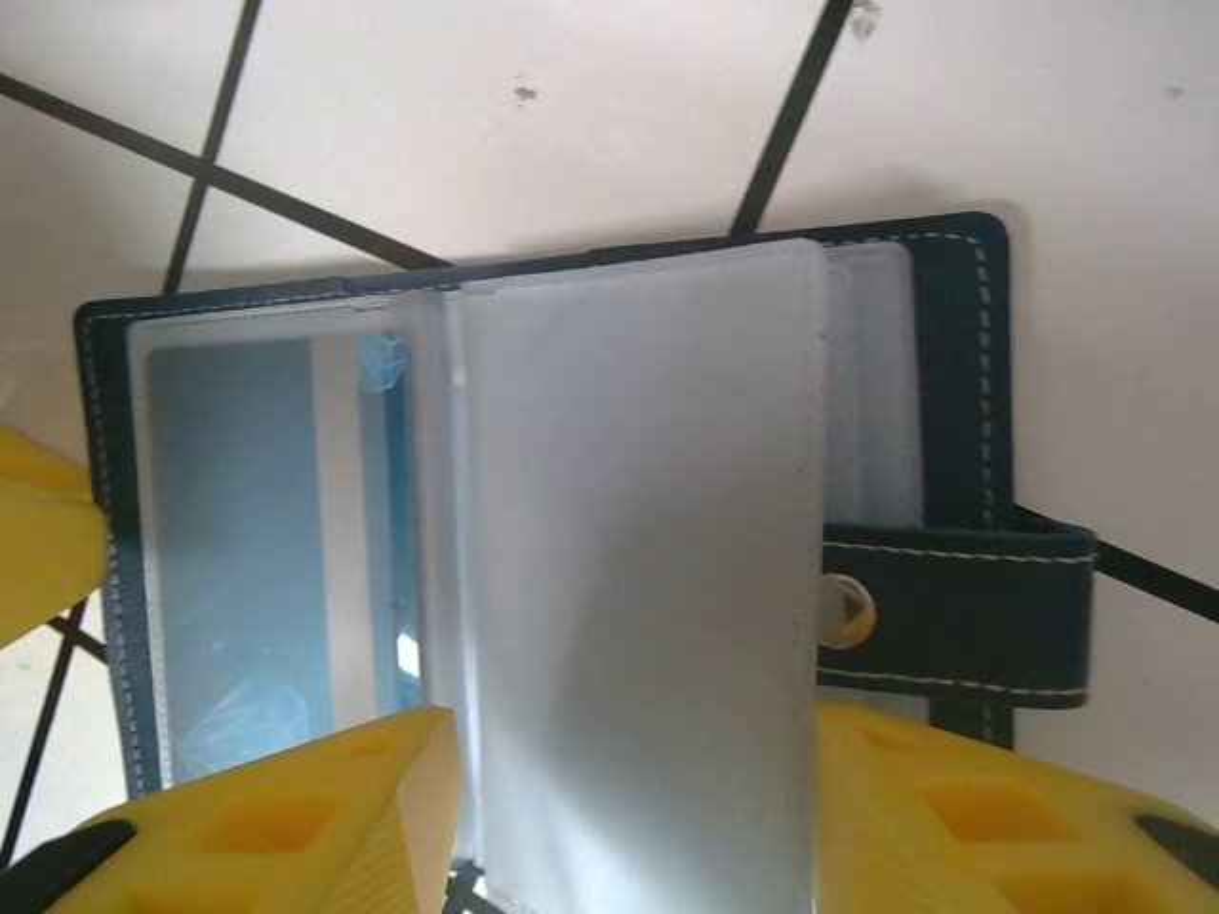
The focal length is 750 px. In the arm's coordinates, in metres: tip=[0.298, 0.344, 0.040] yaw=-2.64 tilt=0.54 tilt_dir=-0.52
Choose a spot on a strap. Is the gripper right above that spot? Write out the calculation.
Strap: at (983, 610)
Where the gripper would land: (656, 703)
Offset right in the picture ≈ 0.043 m
Offset up in the picture ≈ 0.015 m
Picture right, in the arm's axes = (cos(yaw), sin(yaw)) = (cos(-2.64), sin(-2.64)) = (-0.877, -0.481)
Picture up, in the arm's axes = (-sin(yaw), cos(yaw)) = (0.481, -0.877)
Move = offset right * picture right + offset up * picture up = 0.043 * (-0.877, -0.481) + 0.015 * (0.481, -0.877) = (-0.030, -0.034) m
Goal = tip + move = (0.298, 0.344) + (-0.030, -0.034) = (0.268, 0.310) m
Length of the move = sqrt((-0.030)^2 + (-0.034)^2) = 0.045 m
Lined up (within 0.02 m)? 0.045 >= 0.02, so no
